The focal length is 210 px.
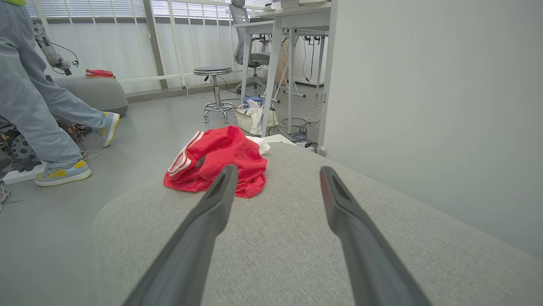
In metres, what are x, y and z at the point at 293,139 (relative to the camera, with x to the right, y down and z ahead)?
(0.162, -0.094, 1.522)

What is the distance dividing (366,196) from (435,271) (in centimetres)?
15.3

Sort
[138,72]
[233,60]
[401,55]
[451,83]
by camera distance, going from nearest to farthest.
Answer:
[451,83] → [401,55] → [138,72] → [233,60]

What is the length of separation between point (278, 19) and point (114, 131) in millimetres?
1322

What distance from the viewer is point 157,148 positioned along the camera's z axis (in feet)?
4.797

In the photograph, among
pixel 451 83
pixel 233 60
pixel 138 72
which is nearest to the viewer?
pixel 451 83

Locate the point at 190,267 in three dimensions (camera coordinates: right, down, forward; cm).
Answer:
(-2.4, 3.4, 6.1)

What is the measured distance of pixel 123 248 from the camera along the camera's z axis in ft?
1.044

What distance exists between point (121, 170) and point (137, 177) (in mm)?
159

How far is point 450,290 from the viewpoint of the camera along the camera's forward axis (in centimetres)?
22.9

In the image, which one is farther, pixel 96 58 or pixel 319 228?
pixel 96 58

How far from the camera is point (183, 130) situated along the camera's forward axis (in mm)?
1748

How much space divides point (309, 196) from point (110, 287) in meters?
0.327

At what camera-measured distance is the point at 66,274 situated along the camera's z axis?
0.647 meters

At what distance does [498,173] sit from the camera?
0.430 metres

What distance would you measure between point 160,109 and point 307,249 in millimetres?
2544

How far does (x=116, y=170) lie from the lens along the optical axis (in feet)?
3.986

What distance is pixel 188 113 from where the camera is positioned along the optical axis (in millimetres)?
2181

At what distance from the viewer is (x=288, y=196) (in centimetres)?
38.7

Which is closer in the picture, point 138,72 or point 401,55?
point 401,55

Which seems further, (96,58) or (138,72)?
(138,72)

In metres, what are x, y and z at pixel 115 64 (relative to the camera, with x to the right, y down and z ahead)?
(-1.806, -1.012, 2.356)

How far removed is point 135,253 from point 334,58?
2.384 feet
